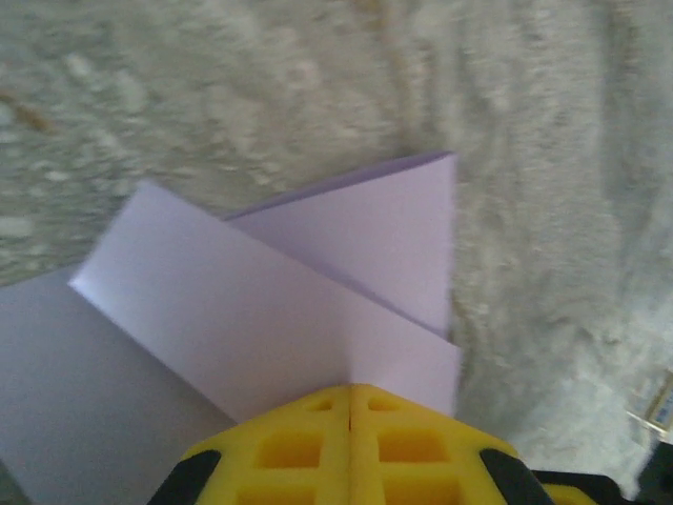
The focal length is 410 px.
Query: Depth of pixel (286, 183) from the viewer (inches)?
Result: 3.0 inches.
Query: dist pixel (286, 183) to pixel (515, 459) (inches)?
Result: 2.3 inches.
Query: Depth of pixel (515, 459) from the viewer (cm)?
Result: 6.0 centimeters.
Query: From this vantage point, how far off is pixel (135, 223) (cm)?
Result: 6.1 centimeters.
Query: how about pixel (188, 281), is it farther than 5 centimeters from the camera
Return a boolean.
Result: True
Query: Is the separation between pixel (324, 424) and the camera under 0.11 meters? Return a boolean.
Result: True
